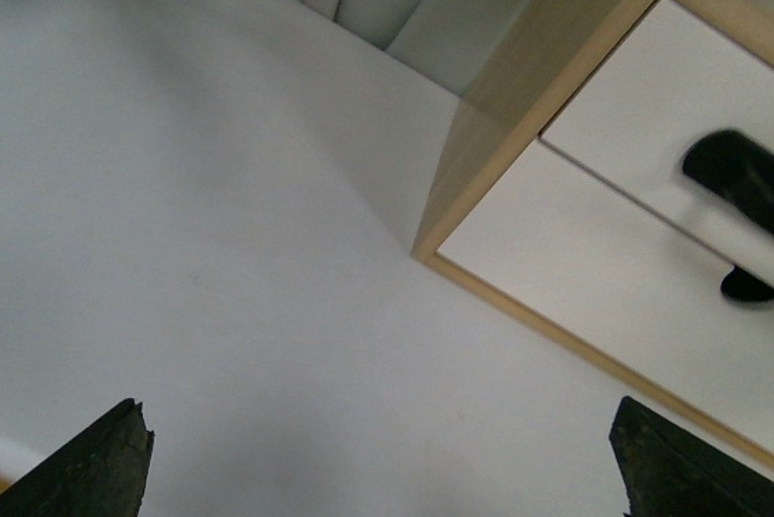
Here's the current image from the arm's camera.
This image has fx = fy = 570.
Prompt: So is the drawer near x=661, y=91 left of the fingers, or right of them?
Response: right

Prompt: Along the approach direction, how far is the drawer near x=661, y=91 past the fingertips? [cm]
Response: approx. 19.9 centimeters

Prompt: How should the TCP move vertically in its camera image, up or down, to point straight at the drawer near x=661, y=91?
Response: up

